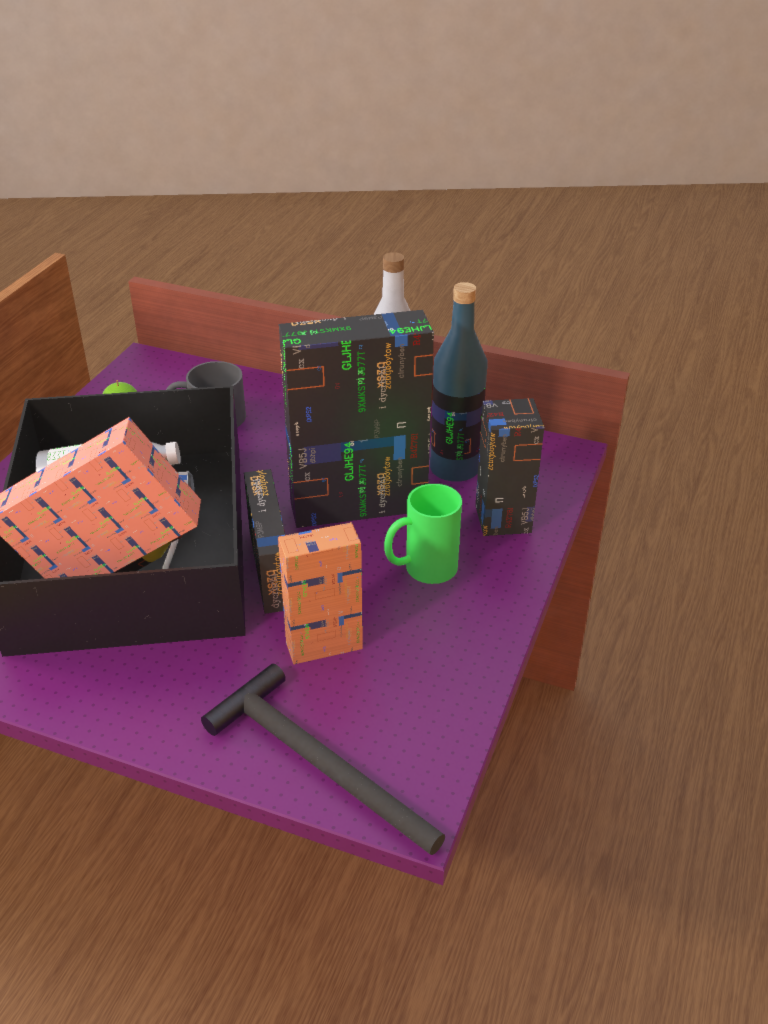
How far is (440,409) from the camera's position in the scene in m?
1.54

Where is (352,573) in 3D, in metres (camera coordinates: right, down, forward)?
(-0.037, 0.072, 1.256)

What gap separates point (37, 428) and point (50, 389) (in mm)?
356

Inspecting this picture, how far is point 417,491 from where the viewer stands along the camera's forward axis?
141.0 cm

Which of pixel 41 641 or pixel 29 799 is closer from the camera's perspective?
pixel 41 641

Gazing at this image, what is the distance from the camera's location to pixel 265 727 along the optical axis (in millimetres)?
1230

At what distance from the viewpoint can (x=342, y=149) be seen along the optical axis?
12.672 feet

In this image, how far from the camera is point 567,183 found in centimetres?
399.3

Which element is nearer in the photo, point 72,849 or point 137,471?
point 137,471

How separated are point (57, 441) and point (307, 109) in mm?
2531

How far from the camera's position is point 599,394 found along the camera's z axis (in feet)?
5.49

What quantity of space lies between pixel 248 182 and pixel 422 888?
9.446 ft

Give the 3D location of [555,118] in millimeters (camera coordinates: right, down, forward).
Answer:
(613, -1407, 3837)

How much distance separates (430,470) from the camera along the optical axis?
5.346 feet

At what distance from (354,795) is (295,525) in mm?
477

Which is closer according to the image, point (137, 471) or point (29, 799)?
point (137, 471)

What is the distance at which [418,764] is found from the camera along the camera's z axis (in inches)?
47.44
